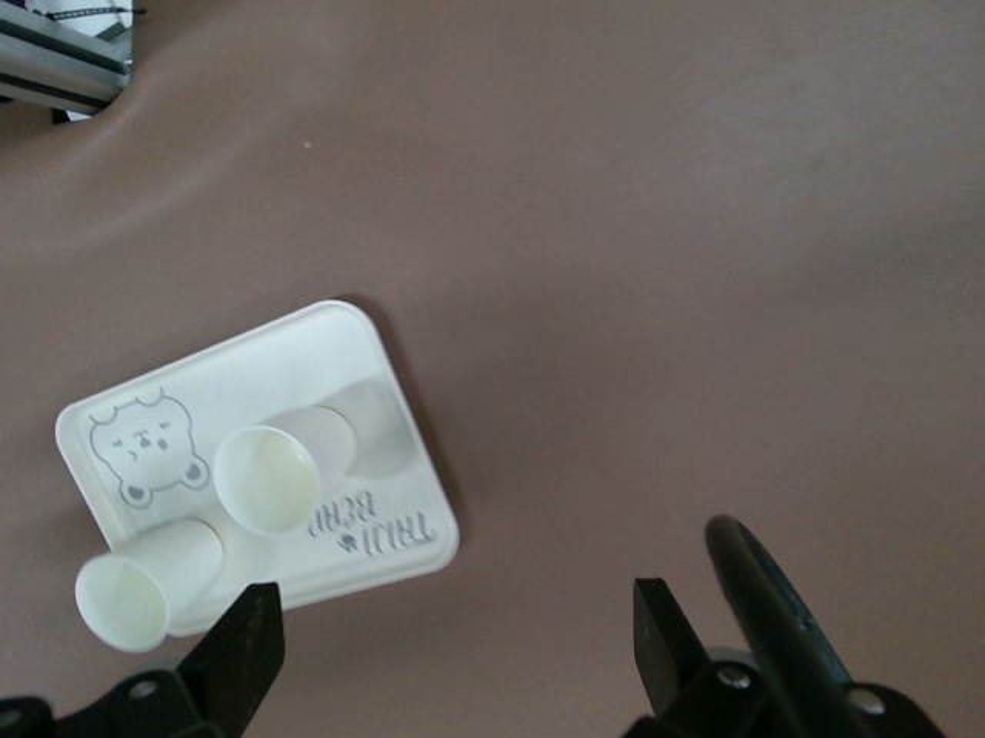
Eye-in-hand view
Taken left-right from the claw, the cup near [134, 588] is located twenty-five centimetres left.
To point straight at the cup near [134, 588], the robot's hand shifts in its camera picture down.
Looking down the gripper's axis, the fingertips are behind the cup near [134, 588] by twenty-five centimetres.
